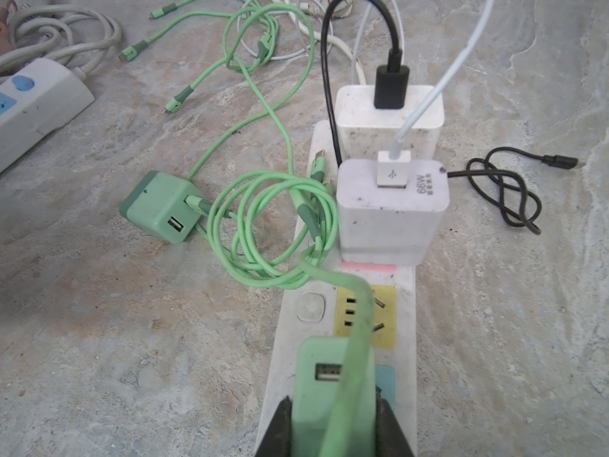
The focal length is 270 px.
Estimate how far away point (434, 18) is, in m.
0.31
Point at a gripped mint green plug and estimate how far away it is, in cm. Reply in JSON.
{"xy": [154, 206], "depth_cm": 18.9}
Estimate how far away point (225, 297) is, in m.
0.19
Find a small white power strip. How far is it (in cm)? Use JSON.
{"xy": [43, 96], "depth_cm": 25.2}
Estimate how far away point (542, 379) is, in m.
0.16
